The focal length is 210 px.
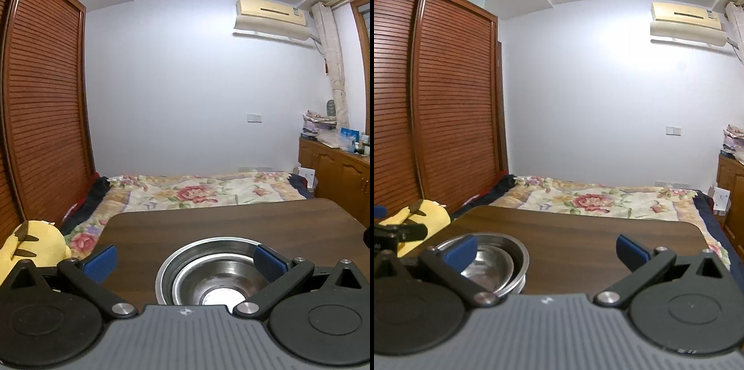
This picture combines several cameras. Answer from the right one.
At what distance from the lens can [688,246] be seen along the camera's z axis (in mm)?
405

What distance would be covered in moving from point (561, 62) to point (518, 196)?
1.65 m

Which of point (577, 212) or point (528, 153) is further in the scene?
point (528, 153)

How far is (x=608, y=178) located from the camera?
2349 millimetres

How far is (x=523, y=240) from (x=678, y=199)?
4.081ft

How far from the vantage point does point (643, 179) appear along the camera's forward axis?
2232mm

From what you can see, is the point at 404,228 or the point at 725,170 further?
the point at 725,170

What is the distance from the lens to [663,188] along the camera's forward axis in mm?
1493

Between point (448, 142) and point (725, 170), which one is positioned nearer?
point (448, 142)

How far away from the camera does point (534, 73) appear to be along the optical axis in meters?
2.23

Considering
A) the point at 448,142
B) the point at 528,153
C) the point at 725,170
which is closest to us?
the point at 448,142

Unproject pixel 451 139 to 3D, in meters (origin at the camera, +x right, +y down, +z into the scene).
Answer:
(-0.619, -0.263, 1.097)

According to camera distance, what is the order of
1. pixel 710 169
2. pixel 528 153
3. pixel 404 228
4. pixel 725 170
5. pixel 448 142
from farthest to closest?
pixel 528 153 > pixel 710 169 > pixel 725 170 > pixel 448 142 > pixel 404 228

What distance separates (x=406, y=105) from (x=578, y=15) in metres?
2.15

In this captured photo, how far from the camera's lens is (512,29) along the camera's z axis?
2.12 meters

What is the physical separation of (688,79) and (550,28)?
5.504 feet

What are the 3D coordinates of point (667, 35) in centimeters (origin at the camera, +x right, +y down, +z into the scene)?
(118.4, -159.2, 159.7)

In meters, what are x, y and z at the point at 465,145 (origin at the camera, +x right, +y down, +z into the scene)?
(-0.584, -0.252, 1.211)

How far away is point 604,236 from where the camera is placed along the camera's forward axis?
1.598ft

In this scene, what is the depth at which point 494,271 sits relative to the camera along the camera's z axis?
30.3cm

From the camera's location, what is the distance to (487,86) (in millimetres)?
1344

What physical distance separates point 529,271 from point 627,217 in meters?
0.90

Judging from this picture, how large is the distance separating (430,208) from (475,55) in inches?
41.65
